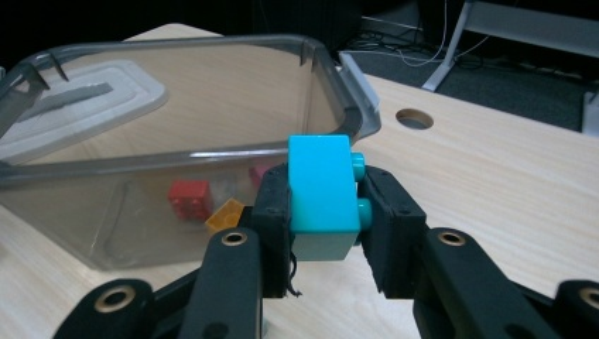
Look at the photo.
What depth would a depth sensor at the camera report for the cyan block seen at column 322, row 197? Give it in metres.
0.090 metres

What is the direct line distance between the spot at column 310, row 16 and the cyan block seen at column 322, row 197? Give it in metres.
1.836 metres

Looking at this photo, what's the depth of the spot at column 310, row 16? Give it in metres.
1.706 metres

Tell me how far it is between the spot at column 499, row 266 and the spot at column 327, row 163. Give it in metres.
0.244 metres

